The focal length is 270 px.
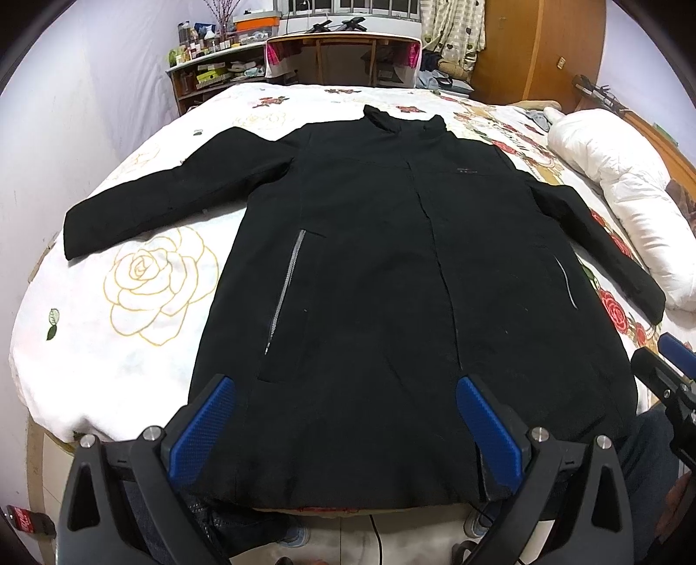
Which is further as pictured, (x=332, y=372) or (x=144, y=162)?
(x=144, y=162)

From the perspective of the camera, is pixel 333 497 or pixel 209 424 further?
pixel 333 497

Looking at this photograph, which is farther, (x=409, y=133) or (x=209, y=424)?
(x=409, y=133)

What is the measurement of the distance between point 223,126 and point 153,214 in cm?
45.5

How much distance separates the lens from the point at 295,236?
27.7cm

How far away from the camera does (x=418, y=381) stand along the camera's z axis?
19.0 centimetres

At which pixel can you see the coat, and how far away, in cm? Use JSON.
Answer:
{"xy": [391, 278], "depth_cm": 24.6}

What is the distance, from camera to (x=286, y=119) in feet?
1.97

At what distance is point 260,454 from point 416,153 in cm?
46.8

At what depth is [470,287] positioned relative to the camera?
241 mm

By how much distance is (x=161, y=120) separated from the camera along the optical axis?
111.6 cm

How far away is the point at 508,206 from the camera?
328 mm

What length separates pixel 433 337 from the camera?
0.21 metres

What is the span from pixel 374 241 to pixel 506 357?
174mm

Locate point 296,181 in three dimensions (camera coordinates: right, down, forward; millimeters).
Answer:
(-63, -152, 322)

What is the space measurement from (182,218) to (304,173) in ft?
0.63

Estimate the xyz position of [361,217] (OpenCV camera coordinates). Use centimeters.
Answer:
(2.0, -9.3, 29.9)

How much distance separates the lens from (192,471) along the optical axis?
64mm
